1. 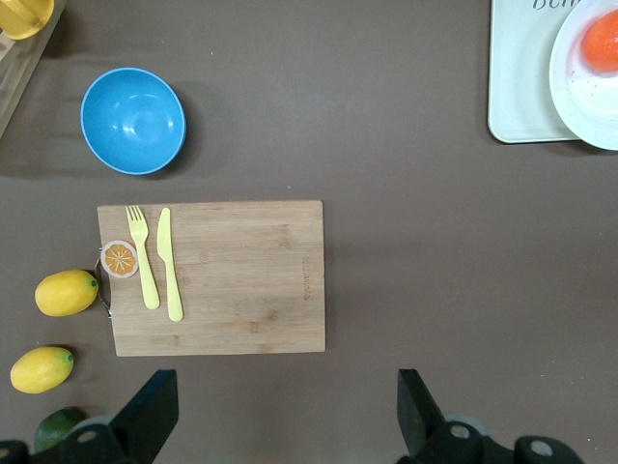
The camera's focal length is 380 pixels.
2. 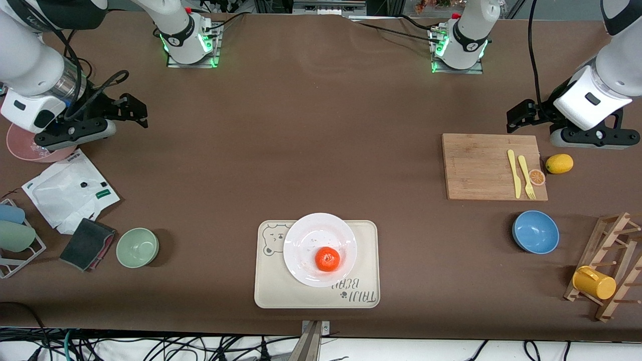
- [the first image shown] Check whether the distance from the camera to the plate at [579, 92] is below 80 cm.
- Yes
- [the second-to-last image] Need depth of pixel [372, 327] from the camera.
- 59.6 cm
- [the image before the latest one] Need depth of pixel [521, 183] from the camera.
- 56.0 cm
